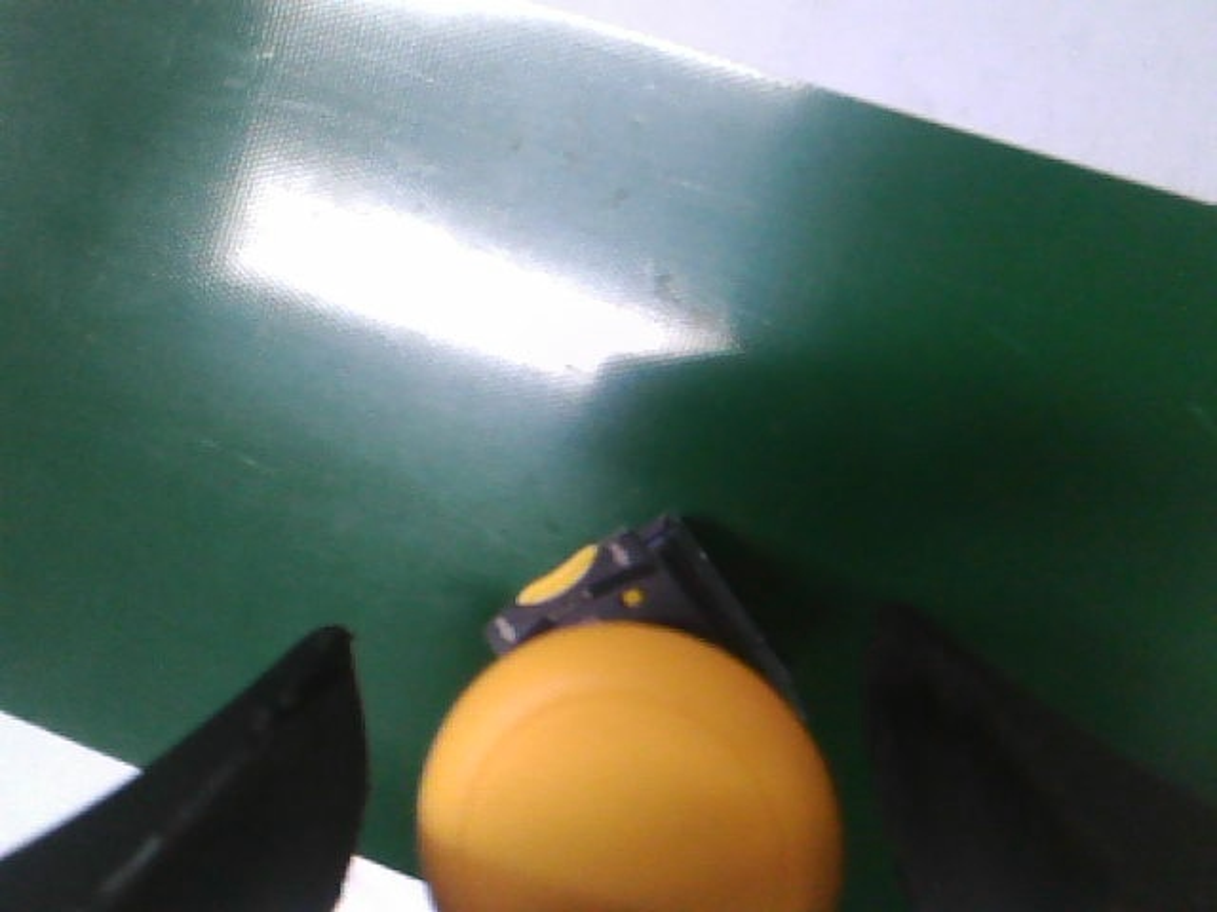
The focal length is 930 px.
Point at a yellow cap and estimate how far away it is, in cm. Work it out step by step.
Location: (632, 776)
Opposite edges: (424, 766), (826, 766)
Size in pixels = 826 - 424 = 402 px
Real size ≈ 4.3 cm
Distance = focal length * real size / size in pixels = 930 * 4.3 / 402 = 9.9 cm
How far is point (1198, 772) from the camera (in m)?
0.150
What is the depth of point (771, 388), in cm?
15.5
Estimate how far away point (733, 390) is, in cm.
15.5
